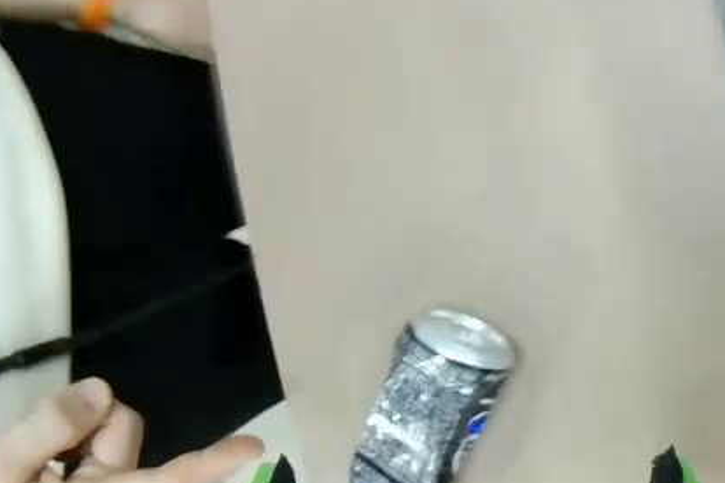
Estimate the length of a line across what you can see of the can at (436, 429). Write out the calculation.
Physical size ≈ 5.2 cm
Endpoints: (376, 402), (472, 445)
Size in pixels = √((472 - 376)² + (445 - 402)²) = 105 px
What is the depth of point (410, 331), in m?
0.280
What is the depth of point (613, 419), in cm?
29.2
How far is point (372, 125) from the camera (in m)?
0.321
